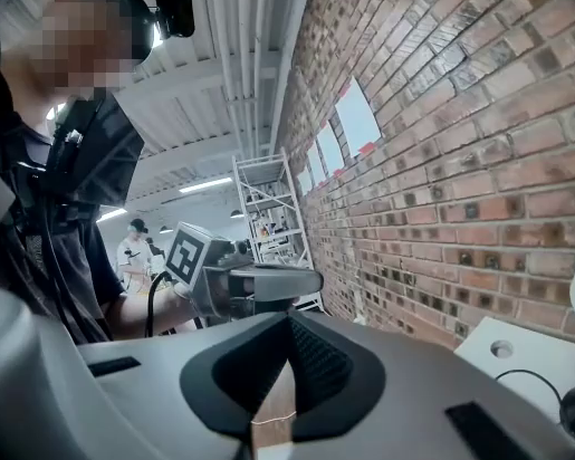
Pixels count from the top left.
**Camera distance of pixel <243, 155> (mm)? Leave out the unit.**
2918

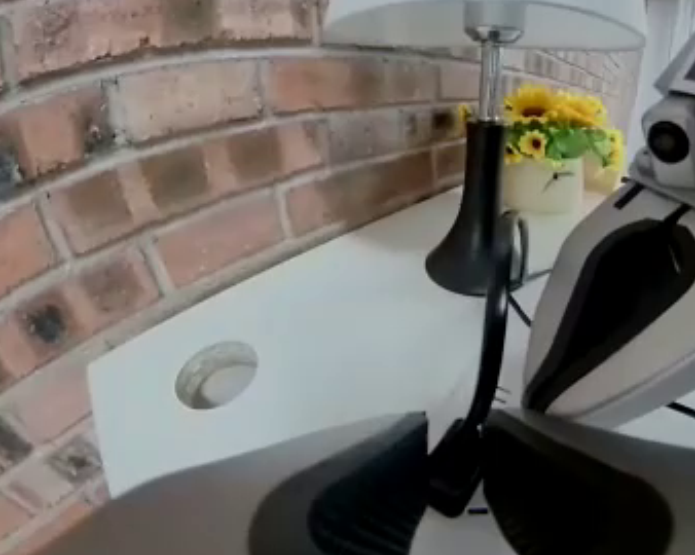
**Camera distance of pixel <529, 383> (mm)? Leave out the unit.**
100

